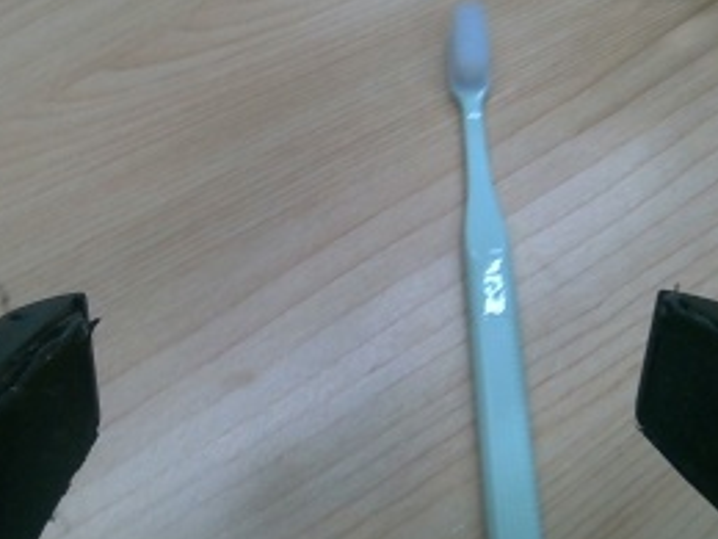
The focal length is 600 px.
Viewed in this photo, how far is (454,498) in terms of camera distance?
0.15m

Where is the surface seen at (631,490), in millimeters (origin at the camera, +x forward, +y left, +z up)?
(153, -67, -55)

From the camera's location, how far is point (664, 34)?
0.21 m

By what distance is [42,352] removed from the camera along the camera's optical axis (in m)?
0.07

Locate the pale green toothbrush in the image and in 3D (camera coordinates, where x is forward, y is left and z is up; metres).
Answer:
(487, 294), at (0.169, -0.035, -0.007)

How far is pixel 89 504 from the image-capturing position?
154 mm

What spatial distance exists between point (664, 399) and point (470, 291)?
8.2cm

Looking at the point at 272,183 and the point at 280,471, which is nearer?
the point at 280,471

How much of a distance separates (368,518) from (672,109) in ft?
0.50

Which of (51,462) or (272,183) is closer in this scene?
(51,462)

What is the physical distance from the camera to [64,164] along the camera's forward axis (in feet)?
0.64

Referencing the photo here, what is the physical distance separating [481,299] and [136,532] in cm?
11.2

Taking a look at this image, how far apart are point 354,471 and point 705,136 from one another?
144mm

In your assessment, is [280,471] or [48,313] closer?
[48,313]

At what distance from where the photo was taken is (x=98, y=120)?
7.92 inches

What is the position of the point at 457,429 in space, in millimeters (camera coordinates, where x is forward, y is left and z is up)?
(159, -25, -42)

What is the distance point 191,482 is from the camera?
156mm

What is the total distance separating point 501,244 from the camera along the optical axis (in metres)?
0.17
